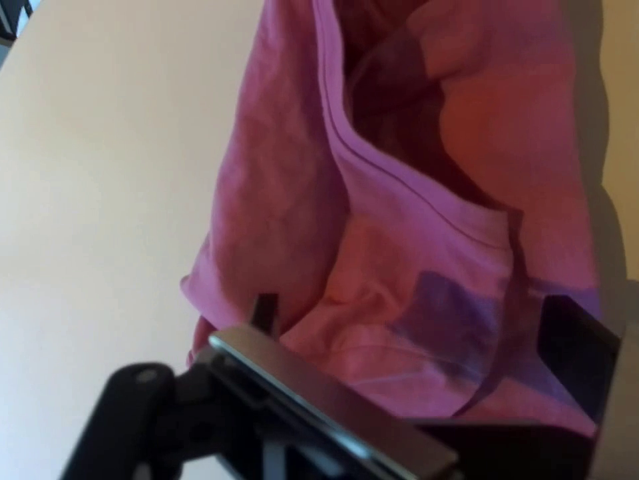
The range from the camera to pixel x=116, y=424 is eighty-six millimetres.
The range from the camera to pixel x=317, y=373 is ninety-eight millimetres.
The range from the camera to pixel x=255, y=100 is one hundred ninety-eight millimetres.
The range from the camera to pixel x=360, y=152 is one hundred eighty-two millimetres.
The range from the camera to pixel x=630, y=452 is seventy-five millimetres.
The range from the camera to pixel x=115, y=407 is ninety-one millimetres.
